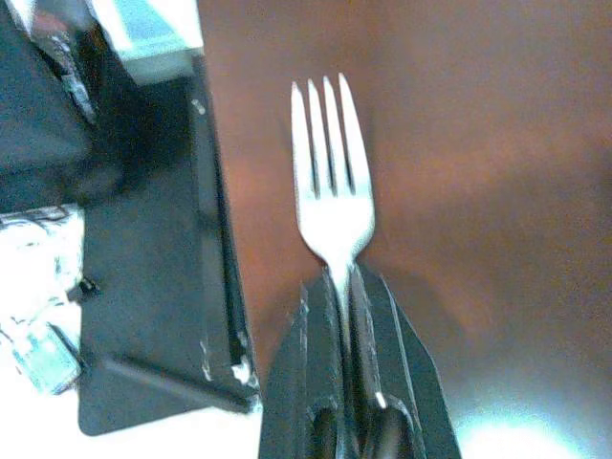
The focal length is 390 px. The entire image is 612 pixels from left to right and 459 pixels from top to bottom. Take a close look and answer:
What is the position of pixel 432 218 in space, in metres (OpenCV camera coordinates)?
(0.037, -0.002, 0.119)

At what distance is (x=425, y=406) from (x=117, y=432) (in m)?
0.775

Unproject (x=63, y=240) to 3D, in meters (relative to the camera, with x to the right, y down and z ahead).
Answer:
(-0.511, 0.030, 0.806)

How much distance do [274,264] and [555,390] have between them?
87mm

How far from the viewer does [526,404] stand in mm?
100

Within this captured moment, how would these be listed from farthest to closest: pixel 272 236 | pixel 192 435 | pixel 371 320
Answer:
pixel 192 435 > pixel 272 236 > pixel 371 320

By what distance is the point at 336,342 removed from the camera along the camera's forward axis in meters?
0.077

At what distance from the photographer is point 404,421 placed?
0.210 ft

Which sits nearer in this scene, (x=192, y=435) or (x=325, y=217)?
(x=325, y=217)

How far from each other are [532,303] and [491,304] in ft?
0.043

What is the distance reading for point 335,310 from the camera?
0.090m

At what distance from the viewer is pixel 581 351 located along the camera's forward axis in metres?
0.116

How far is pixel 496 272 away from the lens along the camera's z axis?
111 mm

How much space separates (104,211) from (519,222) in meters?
0.860

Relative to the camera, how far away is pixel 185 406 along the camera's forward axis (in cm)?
67.8

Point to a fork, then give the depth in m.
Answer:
(329,182), 0.119 m

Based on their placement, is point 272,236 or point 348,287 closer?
point 348,287

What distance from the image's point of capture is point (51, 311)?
2.438ft
